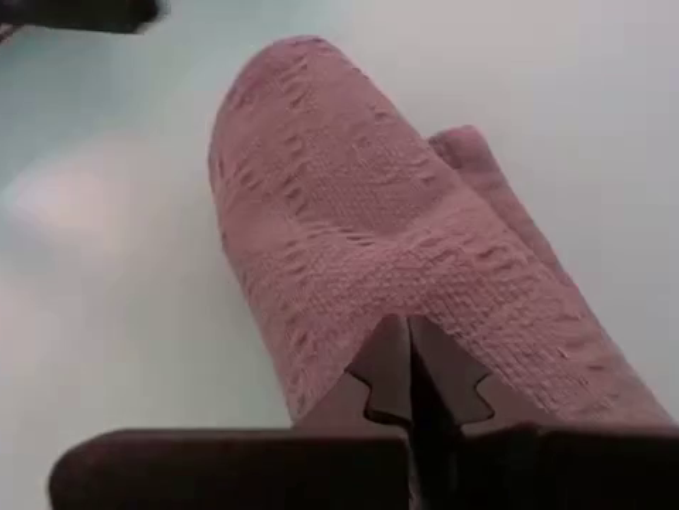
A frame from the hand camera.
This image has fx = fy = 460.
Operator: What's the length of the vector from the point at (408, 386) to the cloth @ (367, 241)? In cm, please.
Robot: 6.8
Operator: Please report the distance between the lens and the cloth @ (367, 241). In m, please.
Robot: 0.137
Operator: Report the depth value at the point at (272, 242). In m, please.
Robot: 0.151
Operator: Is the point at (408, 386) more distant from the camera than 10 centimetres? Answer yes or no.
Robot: No.
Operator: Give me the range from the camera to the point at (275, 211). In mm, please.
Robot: 156
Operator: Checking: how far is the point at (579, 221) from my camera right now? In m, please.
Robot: 0.169
